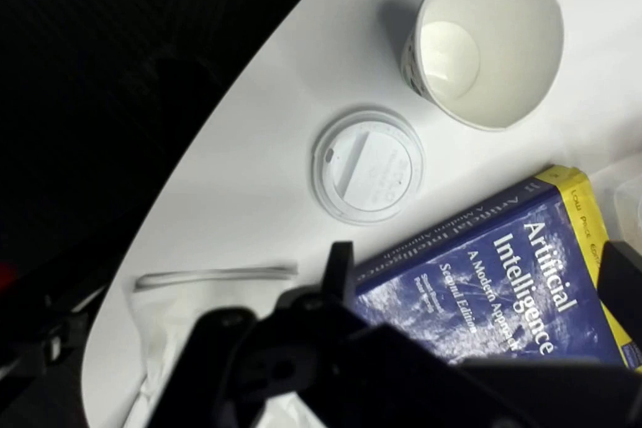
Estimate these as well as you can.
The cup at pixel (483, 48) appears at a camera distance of 326 mm.
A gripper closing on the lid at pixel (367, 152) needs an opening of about 84 mm.
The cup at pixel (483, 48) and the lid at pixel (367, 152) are 112 mm apart.
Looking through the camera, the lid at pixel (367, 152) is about 346 mm away.
